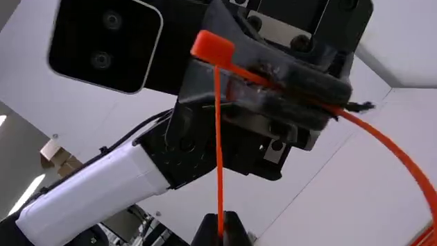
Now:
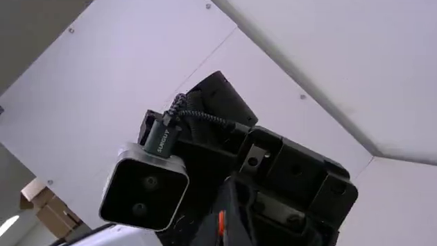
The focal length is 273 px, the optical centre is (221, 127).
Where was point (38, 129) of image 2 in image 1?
[34, 83]
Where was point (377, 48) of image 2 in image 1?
out of view
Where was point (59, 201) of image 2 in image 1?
[75, 160]
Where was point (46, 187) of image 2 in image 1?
[61, 148]
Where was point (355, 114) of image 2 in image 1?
[373, 40]
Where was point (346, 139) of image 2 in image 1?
[362, 70]
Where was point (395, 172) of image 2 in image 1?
[417, 101]
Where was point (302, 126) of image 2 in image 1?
hidden
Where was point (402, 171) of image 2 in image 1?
[425, 100]
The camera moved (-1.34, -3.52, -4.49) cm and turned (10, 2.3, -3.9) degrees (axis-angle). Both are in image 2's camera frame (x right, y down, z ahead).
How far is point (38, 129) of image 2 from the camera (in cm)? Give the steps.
Match in image 1: (34, 83)
Lens distortion: small
With the camera's turn undone = (34, 83) rotated by (-10, -2.3, 3.9) degrees = (23, 117)
Parallax in x = 23 - 38 = -15 px
Pixels from centre = 23 - 221 = -198 px
Depth = (focal length * move right - pixels from centre * move ahead) / parallax = (273 * (-1.34) - (-198) * (-4.49)) / (-15) = (-365.82 - 889.02) / (-15) = -1254.84 / (-15) = 83.7 cm
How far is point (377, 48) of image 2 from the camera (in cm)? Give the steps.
Match in image 1: out of view, so can't triangulate
Depth: about 52.2 cm
